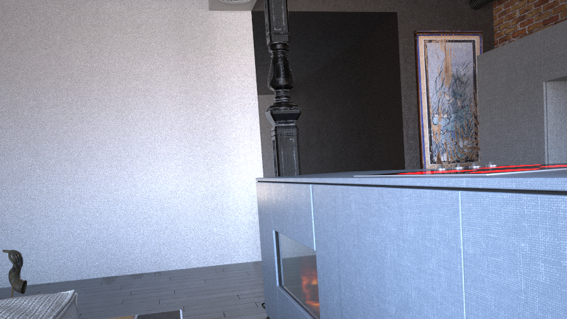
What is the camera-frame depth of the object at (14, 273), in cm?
229.8
